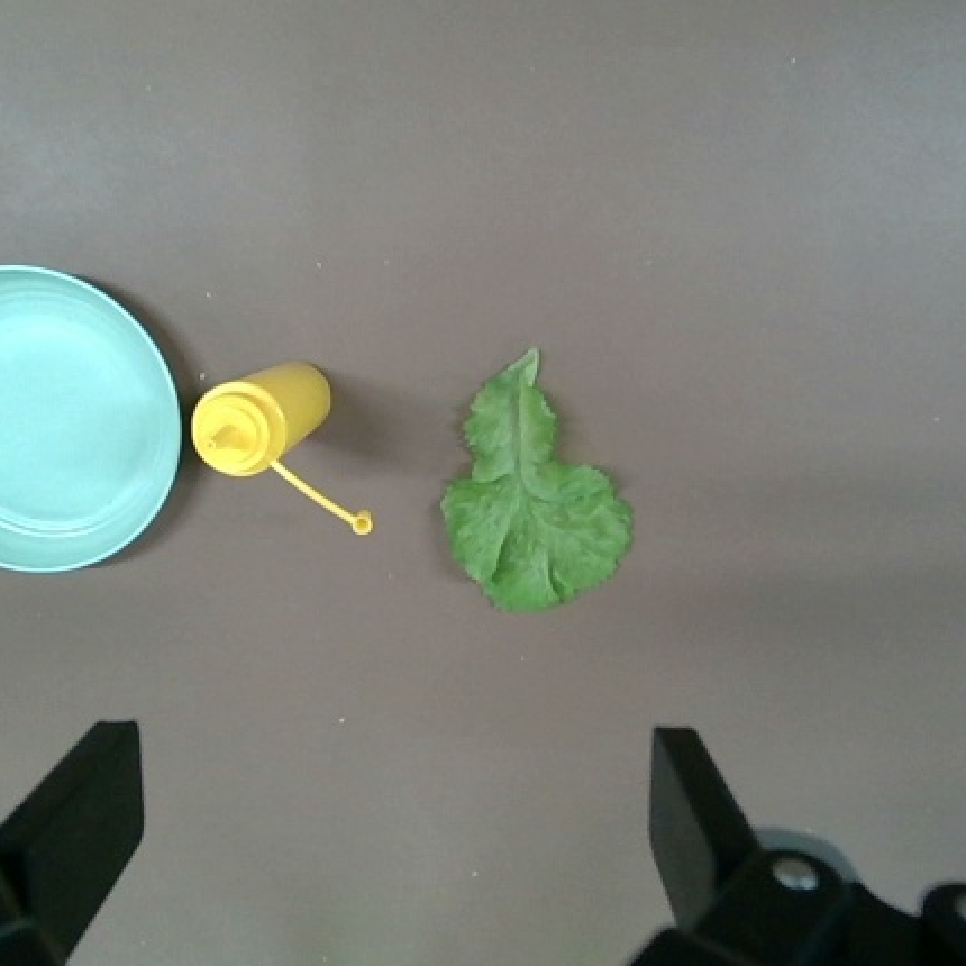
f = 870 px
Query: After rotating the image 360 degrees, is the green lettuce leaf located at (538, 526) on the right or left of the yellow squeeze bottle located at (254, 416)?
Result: right
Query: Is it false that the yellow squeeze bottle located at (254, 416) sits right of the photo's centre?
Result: yes
